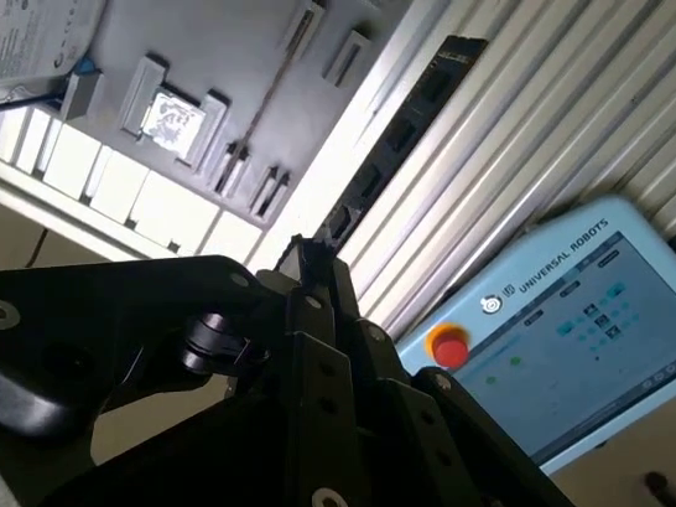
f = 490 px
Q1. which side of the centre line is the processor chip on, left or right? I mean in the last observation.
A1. left

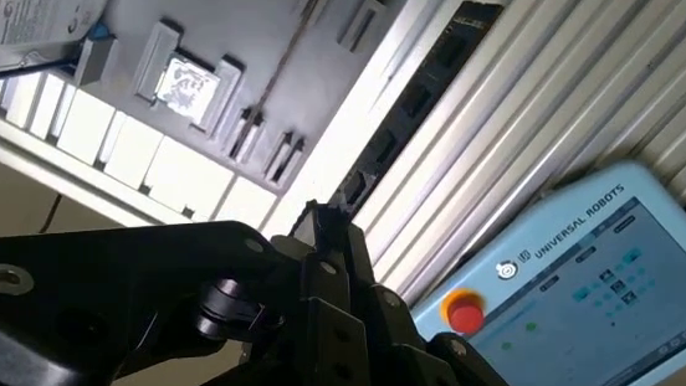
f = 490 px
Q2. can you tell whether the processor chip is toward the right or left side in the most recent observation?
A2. left

